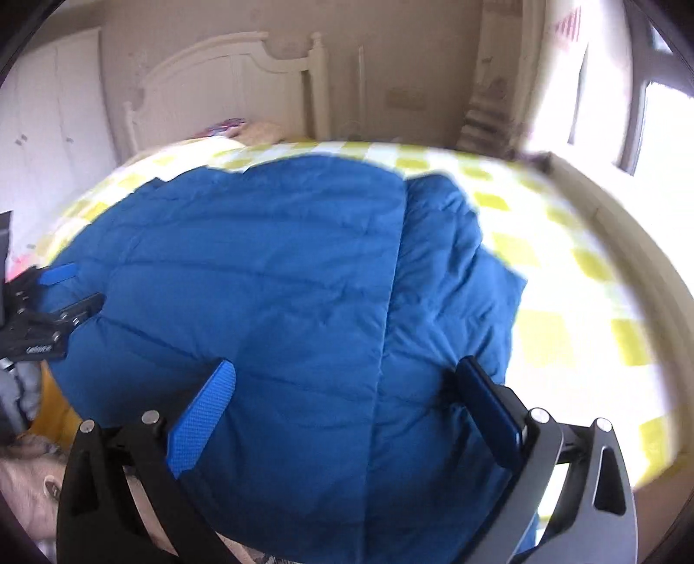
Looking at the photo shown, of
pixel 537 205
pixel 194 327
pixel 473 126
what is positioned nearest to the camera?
pixel 194 327

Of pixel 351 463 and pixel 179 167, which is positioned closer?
pixel 351 463

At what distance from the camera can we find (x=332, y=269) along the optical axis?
0.505 ft

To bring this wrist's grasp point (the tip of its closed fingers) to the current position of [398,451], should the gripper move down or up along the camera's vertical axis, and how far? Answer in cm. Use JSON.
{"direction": "down", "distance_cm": 3.2}

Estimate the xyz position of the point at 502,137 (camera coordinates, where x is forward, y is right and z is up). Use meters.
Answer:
(0.678, 0.509, 0.486)

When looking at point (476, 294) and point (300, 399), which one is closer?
point (300, 399)

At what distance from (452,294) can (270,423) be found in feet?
0.377

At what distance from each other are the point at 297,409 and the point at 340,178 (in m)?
0.196

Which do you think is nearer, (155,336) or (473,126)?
(155,336)

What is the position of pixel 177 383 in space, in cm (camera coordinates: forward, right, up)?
(10.9, -8.4, -4.8)

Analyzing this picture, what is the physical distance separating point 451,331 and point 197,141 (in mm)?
724

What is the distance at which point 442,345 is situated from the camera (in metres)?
0.123

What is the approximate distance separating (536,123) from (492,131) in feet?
1.250

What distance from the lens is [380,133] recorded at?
1.110 m

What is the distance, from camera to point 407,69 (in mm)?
873

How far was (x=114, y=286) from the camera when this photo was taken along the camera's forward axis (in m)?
0.158

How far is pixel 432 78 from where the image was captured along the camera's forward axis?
2.868ft

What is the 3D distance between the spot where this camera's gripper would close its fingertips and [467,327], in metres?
0.065

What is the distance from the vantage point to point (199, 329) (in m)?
0.130

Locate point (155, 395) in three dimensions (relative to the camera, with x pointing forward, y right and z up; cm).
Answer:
(10.2, -9.5, -5.4)

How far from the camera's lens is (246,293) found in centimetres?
14.6

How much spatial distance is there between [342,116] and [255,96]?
0.460 metres

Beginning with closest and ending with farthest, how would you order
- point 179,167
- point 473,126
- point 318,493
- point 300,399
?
point 318,493, point 300,399, point 179,167, point 473,126

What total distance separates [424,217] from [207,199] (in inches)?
7.80

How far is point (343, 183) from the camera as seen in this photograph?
225 mm

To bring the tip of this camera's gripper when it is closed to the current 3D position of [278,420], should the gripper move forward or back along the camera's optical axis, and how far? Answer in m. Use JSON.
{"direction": "back", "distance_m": 0.026}

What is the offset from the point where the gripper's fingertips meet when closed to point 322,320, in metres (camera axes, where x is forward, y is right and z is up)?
(0.005, -0.013, 0.020)
